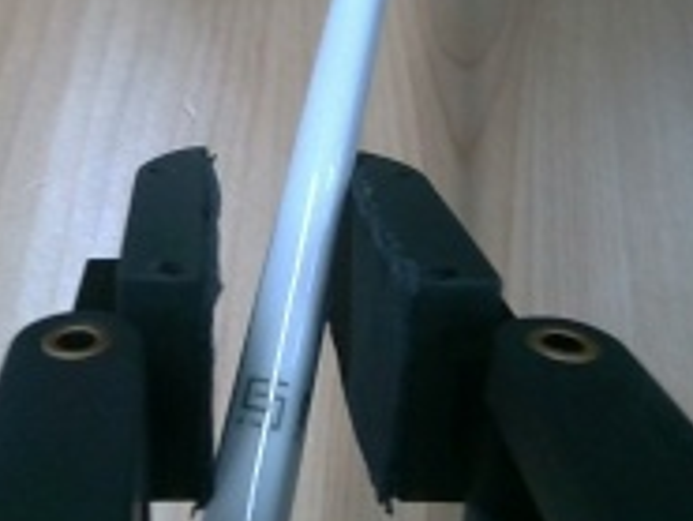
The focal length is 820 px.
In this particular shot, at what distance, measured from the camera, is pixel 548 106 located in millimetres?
228

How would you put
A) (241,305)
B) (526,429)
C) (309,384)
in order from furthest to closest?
(241,305) → (309,384) → (526,429)

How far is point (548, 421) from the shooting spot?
0.070m

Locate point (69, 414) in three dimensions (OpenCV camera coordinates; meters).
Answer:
(-0.023, 0.013, 0.065)

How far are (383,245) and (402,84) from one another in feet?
0.486

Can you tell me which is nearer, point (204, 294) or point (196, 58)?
point (204, 294)

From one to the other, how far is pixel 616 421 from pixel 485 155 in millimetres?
156

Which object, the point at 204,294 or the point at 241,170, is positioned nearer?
the point at 204,294

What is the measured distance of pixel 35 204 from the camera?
0.204 metres

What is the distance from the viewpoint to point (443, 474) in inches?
3.42

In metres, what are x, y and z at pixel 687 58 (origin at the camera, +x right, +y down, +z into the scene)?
(0.092, -0.056, 0.237)

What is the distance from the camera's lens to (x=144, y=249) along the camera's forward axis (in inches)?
3.27

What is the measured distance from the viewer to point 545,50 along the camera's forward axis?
236 mm

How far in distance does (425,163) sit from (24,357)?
15.8 centimetres

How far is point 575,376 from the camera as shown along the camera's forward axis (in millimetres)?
76

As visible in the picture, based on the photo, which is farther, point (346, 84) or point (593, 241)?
point (593, 241)

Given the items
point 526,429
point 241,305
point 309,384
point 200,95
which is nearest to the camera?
point 526,429

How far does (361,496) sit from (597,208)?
0.309 feet

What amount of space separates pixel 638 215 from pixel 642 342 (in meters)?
0.034

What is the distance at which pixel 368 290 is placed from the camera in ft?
0.300

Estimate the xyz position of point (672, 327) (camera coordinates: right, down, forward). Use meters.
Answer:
(0.075, 0.016, 0.204)

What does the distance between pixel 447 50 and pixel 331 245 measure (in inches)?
5.79

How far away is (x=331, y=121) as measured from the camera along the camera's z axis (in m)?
0.109
